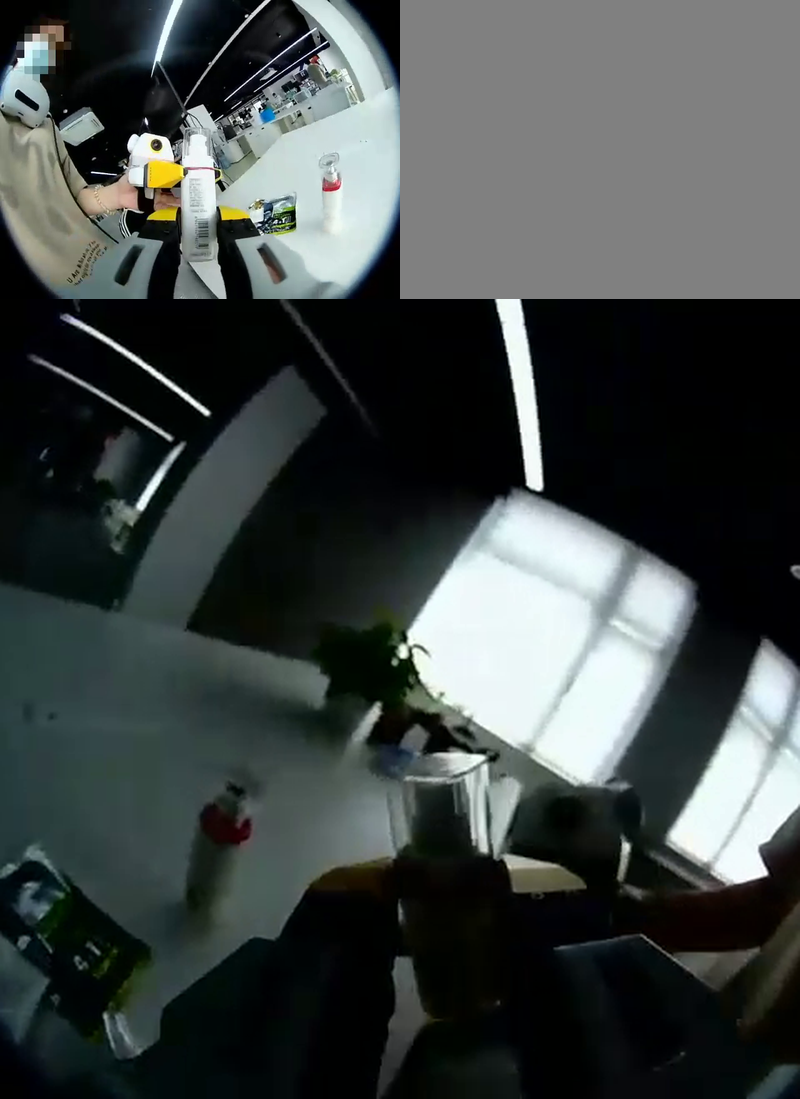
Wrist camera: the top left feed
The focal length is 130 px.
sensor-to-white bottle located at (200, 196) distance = 0.3ft
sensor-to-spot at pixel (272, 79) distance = 14.2ft
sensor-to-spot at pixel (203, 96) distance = 15.1ft
